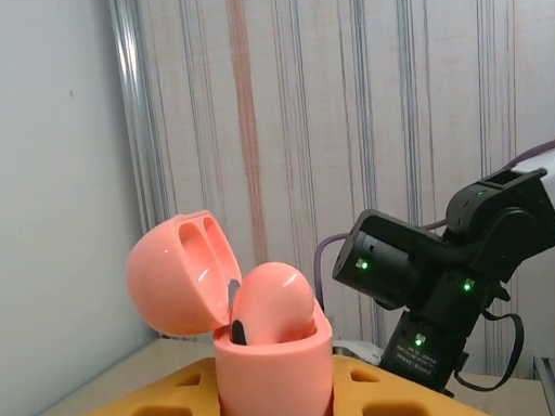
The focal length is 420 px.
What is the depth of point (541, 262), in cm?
65.2
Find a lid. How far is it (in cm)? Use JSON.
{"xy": [183, 264], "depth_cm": 7.1}
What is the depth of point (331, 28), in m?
0.720
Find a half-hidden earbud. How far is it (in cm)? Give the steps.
Position in the image: (274, 301)
Edge pixels: (233, 303), (313, 303)
Size in the image = 313 - 233 = 80 px
Physical size ~ 1.4 cm
Distance from the camera = focal length * physical size / size in the image = 420 * 1.4 / 80 = 7.3 cm
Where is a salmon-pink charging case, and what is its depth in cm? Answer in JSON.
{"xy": [274, 386], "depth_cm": 6.6}
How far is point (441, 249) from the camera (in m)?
0.338
